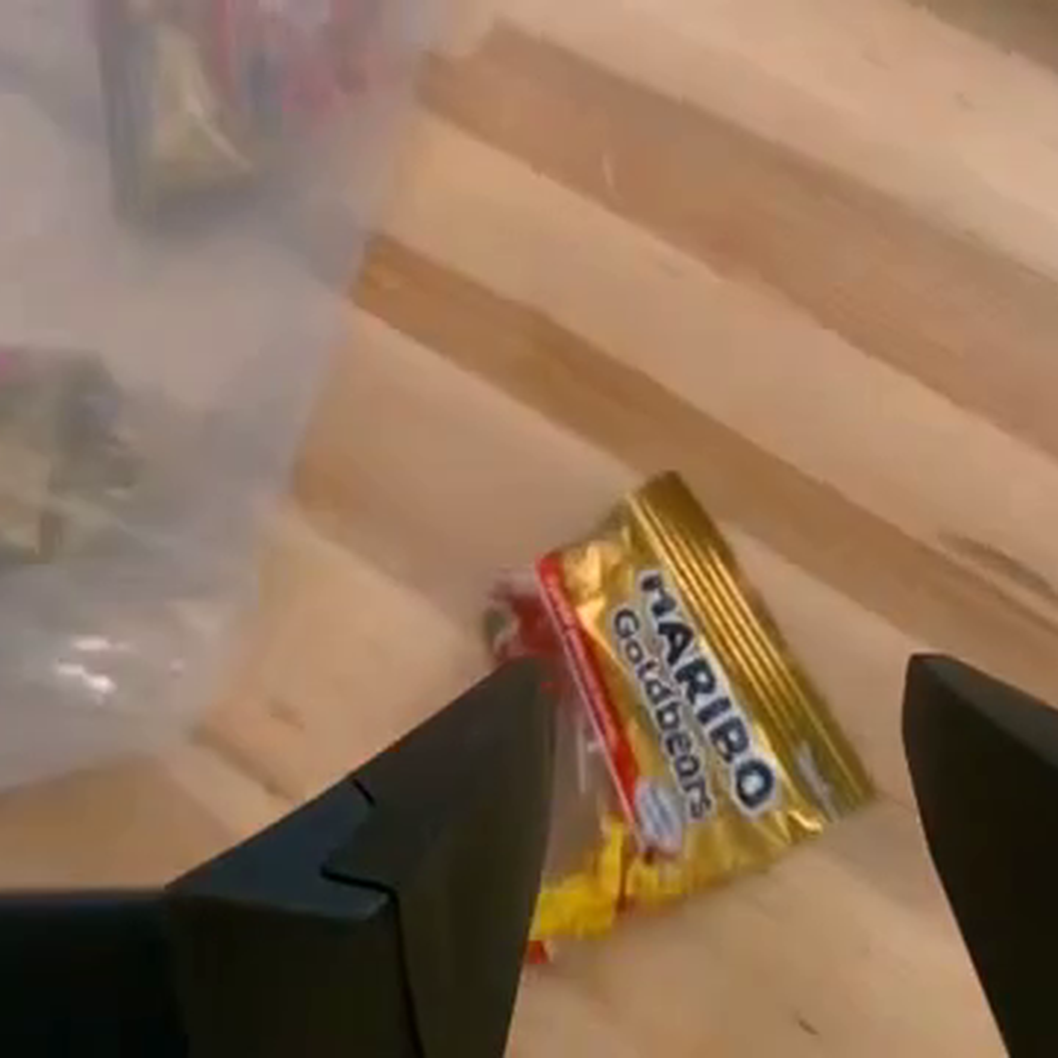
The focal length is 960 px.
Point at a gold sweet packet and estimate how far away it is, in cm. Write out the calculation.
Pixel: (709, 777)
Opposite edges: (523, 578), (713, 885)
Span in the image = √((713 − 523)² + (885 − 578)²) = 361 px
Physical span ≈ 6.8 cm
Distance = focal length × physical span ÷ span in the image = 960 × 6.8 ÷ 361 = 18.1 cm
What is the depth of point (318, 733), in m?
0.185
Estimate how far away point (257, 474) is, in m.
0.195
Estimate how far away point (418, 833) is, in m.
0.065
